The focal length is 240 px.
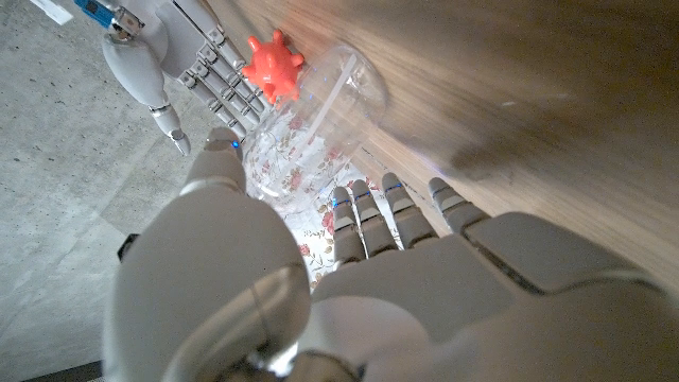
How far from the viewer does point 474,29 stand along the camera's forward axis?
78mm

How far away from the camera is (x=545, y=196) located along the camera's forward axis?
0.381ft

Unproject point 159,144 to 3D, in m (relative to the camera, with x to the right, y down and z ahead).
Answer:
(-0.584, -0.162, 0.788)

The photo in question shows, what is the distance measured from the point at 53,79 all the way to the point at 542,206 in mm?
927

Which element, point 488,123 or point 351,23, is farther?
point 351,23

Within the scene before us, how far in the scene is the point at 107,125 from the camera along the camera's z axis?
675 millimetres

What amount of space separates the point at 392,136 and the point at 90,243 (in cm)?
113.5

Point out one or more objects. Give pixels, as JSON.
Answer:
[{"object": "bottle", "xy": [309, 120]}]

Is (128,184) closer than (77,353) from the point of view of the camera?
Yes

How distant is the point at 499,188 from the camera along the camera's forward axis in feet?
0.473

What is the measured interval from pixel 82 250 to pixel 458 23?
123.2 centimetres

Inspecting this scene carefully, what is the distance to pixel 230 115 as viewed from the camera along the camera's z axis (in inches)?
13.73

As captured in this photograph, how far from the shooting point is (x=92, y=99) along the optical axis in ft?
2.044

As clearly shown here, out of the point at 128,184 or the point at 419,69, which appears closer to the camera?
the point at 419,69

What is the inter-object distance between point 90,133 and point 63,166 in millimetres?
119

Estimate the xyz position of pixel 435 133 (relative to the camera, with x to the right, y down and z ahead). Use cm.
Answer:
(6.6, -3.9, 15.4)

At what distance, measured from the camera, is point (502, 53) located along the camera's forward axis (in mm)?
77

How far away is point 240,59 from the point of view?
11.96 inches
